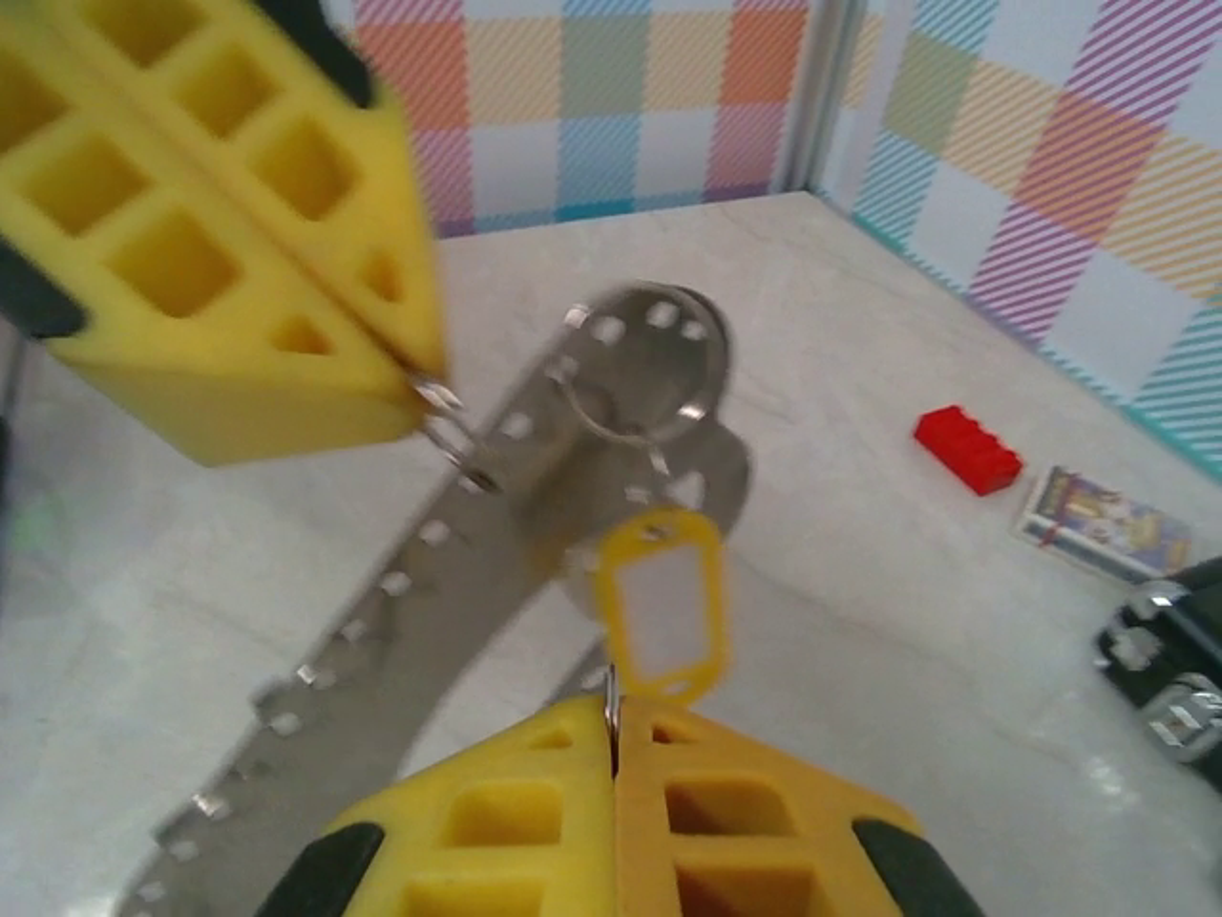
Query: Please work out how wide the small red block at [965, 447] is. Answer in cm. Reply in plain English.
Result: Edge to edge, the small red block at [965, 447] spans 3.3 centimeters.
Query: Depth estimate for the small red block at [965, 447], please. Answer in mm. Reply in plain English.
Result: The distance from the camera to the small red block at [965, 447] is 480 millimeters.
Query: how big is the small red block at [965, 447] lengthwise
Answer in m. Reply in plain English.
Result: The maximum extent of the small red block at [965, 447] is roughly 0.067 meters.
